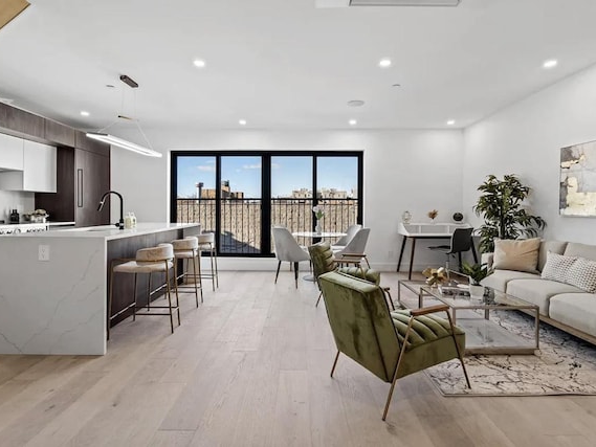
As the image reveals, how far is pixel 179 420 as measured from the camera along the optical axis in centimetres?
215

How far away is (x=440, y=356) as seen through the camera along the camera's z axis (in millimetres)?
2439

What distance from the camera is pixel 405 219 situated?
7.29 meters

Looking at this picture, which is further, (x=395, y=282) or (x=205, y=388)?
(x=395, y=282)

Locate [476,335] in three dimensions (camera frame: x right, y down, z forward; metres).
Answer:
(1.62, 1.02, 3.60)

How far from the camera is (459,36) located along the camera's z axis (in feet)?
11.4

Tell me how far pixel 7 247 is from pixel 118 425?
190 centimetres

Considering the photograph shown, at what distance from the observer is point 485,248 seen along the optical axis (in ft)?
18.6

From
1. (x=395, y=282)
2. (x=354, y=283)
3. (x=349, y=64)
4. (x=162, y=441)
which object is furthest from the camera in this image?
(x=395, y=282)

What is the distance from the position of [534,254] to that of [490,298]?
166 centimetres

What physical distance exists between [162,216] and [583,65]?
658 centimetres

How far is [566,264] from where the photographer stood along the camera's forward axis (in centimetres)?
400

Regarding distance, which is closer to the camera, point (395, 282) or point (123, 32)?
point (123, 32)

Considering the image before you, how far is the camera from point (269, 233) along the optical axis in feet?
24.8

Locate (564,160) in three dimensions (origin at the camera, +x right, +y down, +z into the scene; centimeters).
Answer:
(311, -74, 466)

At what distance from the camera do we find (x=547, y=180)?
16.5ft

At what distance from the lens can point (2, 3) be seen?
2.92m

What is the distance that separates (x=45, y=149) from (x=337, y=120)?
470cm

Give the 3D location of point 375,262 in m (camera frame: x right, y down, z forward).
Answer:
(1.46, 0.73, 7.45)

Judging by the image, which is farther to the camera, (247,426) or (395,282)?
(395,282)

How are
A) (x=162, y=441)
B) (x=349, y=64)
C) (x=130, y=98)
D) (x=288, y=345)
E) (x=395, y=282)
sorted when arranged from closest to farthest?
(x=162, y=441) < (x=288, y=345) < (x=349, y=64) < (x=130, y=98) < (x=395, y=282)

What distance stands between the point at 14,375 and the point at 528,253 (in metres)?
5.16

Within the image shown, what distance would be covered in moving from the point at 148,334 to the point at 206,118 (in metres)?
4.01
